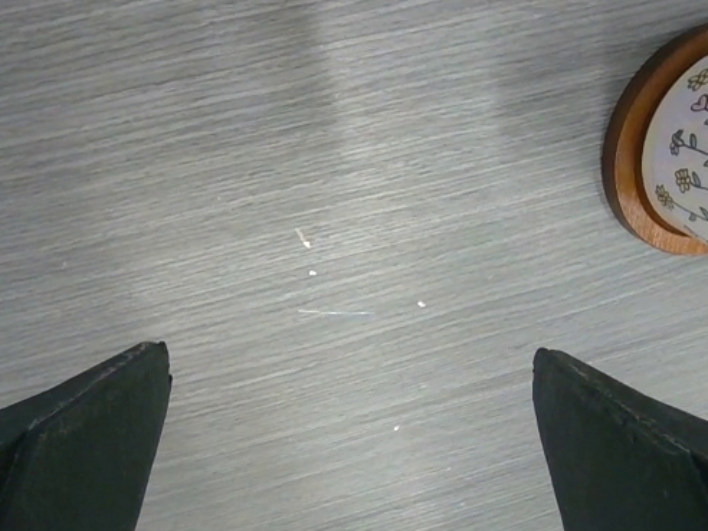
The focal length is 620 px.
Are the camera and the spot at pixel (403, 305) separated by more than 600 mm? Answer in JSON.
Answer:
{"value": false}
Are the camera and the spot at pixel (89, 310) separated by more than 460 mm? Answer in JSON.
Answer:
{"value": false}
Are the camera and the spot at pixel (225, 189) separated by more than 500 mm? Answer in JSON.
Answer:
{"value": false}
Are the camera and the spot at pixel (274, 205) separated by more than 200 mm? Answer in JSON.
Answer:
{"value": true}
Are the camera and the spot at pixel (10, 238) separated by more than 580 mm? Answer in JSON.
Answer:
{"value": false}
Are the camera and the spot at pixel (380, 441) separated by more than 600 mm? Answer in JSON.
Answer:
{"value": false}
